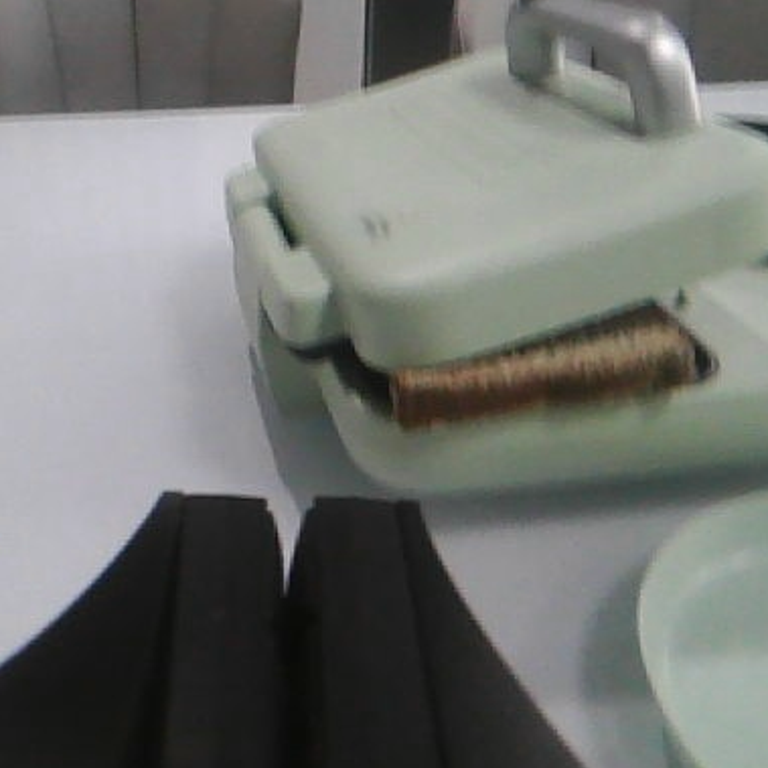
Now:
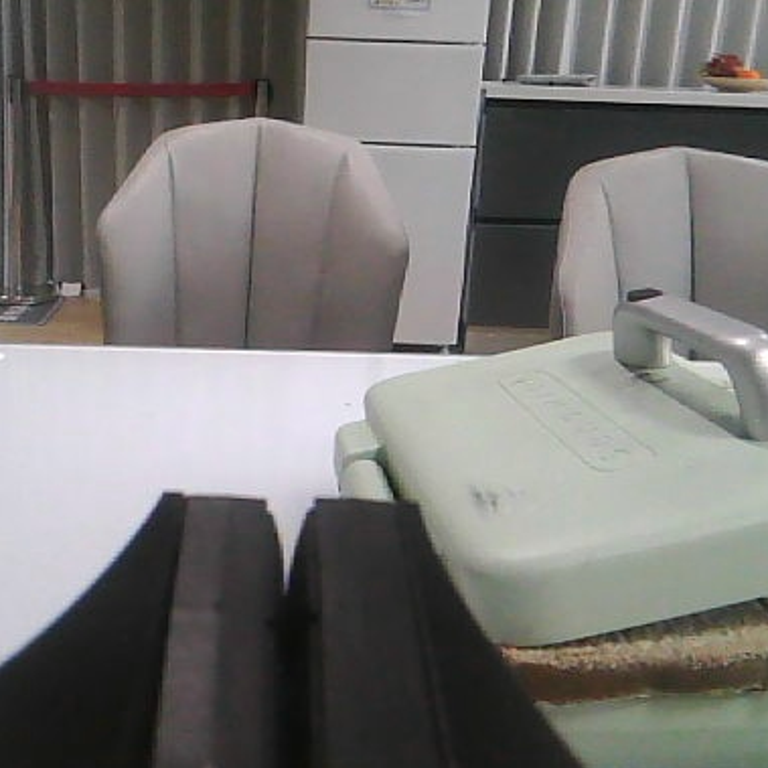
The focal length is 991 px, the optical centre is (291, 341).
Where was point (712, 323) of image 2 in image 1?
[607, 14]
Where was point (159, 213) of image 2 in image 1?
out of view
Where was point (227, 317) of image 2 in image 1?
[116, 86]
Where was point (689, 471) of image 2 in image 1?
[582, 178]
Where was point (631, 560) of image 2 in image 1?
[522, 272]
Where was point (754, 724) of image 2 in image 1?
[645, 422]
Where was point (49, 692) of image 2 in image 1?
on the gripper
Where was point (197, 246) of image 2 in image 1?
[73, 8]
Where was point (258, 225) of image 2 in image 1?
out of view
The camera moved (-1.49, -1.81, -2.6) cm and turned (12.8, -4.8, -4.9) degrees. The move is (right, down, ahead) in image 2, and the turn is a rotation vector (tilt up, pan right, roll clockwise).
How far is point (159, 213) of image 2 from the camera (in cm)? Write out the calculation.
In image 1: out of view, so can't triangulate
Estimated depth ≈ 160.3 cm
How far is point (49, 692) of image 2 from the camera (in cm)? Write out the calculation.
In image 1: it moves with the camera, so can't triangulate
Estimated depth ≈ 7.5 cm
